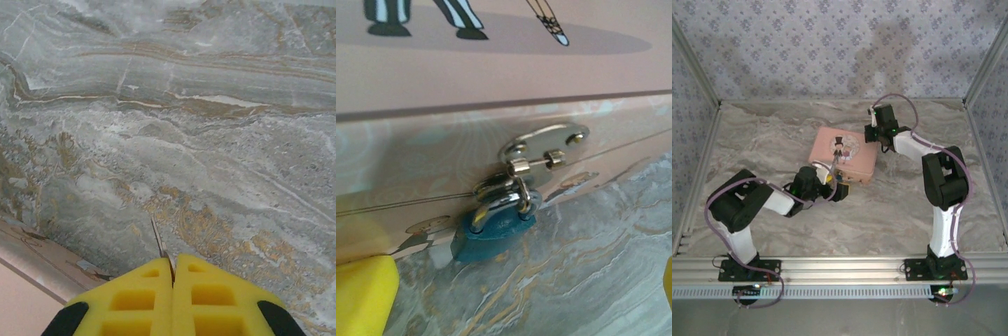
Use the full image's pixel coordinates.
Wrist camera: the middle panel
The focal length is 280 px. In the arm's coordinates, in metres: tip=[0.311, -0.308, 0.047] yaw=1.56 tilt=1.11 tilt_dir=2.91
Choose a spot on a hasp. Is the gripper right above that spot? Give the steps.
Hasp: at (543, 144)
Spot straight below the gripper: (503, 288)
Gap right in the image ≈ -0.014 m (measured in the arm's xy plane; from this camera angle, the point appears right of the landing spot)
Gap up in the image ≈ 0.018 m
Image right, in the arm's axes = (cos(yaw), sin(yaw)) = (cos(1.56), sin(1.56)) = (0.011, 1.000)
Image up, in the arm's axes = (-sin(yaw), cos(yaw)) = (-1.000, 0.011)
Move = gap right · image right + gap up · image up = -0.014 · (0.011, 1.000) + 0.018 · (-1.000, 0.011) = (-0.018, -0.014) m
Target = tip + move = (0.311, -0.308) + (-0.018, -0.014) = (0.293, -0.322) m
Distance to move = √((-0.018)² + (-0.014)²) = 0.023 m
Lined up (within 0.02 m)? 0.023 ≥ 0.02, so no
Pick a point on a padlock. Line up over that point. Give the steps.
Padlock: at (491, 235)
Spot straight below the gripper: (503, 288)
Gap right in the image ≈ -0.016 m
Gap up in the image ≈ 0.008 m
Image right, in the arm's axes = (cos(yaw), sin(yaw)) = (cos(1.56), sin(1.56)) = (0.011, 1.000)
Image up, in the arm's axes = (-sin(yaw), cos(yaw)) = (-1.000, 0.011)
Move = gap right · image right + gap up · image up = -0.016 · (0.011, 1.000) + 0.008 · (-1.000, 0.011) = (-0.008, -0.016) m
Target = tip + move = (0.311, -0.308) + (-0.008, -0.016) = (0.303, -0.324) m
Distance to move = √((-0.008)² + (-0.016)²) = 0.018 m
Already lined up (within 0.02 m)? 0.018 < 0.02, so yes
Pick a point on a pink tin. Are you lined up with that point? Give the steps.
Pink tin: at (508, 76)
Spot straight below the gripper: (503, 288)
Gap right in the image ≈ -0.027 m
Gap up in the image ≈ 0.022 m
Image right, in the arm's axes = (cos(yaw), sin(yaw)) = (cos(1.56), sin(1.56)) = (0.011, 1.000)
Image up, in the arm's axes = (-sin(yaw), cos(yaw)) = (-1.000, 0.011)
Move = gap right · image right + gap up · image up = -0.027 · (0.011, 1.000) + 0.022 · (-1.000, 0.011) = (-0.022, -0.027) m
Target = tip + move = (0.311, -0.308) + (-0.022, -0.027) = (0.289, -0.335) m
Distance to move = √((-0.022)² + (-0.027)²) = 0.035 m
Lined up (within 0.02 m)? 0.035 ≥ 0.02, so no
